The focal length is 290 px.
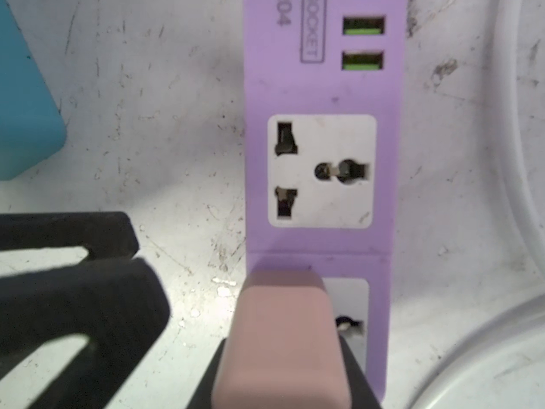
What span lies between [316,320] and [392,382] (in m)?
0.090

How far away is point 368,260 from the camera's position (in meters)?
0.095

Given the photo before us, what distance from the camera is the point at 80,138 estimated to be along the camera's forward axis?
13.8 centimetres

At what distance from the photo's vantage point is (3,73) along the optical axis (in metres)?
0.118

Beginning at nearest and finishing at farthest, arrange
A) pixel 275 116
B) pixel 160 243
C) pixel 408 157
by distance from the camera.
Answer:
pixel 275 116 < pixel 408 157 < pixel 160 243

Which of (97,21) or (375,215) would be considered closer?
(375,215)

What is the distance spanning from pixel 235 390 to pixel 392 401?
11.2 cm

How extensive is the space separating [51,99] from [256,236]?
118mm

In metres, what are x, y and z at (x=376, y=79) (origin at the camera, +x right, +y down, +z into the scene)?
(0.031, -0.036, 0.085)

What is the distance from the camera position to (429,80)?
111mm

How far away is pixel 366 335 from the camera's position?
3.93 inches

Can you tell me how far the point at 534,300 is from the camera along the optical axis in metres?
0.120

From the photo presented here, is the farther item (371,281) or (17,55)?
(17,55)

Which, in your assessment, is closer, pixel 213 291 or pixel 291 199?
pixel 291 199

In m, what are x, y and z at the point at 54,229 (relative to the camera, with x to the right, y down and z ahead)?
(-0.066, 0.007, 0.091)

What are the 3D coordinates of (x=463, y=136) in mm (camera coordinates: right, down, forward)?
(76, -26, 113)

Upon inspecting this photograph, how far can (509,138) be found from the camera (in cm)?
10.3

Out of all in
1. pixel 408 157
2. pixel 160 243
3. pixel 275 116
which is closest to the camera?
pixel 275 116

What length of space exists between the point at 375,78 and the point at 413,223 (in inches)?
2.50

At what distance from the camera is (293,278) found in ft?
0.300

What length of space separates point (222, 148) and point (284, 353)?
8.6cm

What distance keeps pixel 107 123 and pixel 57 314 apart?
4.12 inches

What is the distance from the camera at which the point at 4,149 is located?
11.6cm
